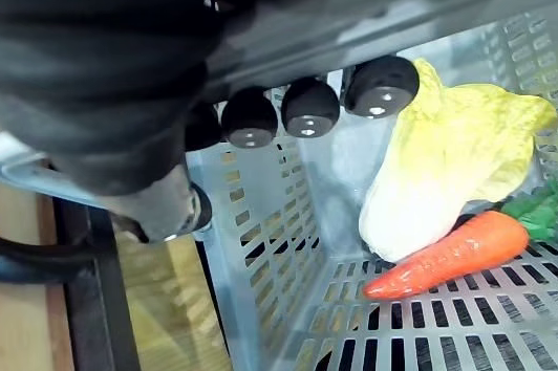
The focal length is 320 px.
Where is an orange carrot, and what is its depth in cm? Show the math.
Position in the image: (415, 279)
Opposite edges: (385, 299), (519, 223)
Apparent size = sqrt((519 - 385)^2 + (299 - 223)^2) = 154 px
True size: about 12.2 cm
Distance from the camera = focal length * true size / apparent size = 320 * 12.2 / 154 = 25.4 cm
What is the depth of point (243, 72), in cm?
9.1
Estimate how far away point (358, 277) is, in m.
0.308
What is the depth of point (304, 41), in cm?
7.7
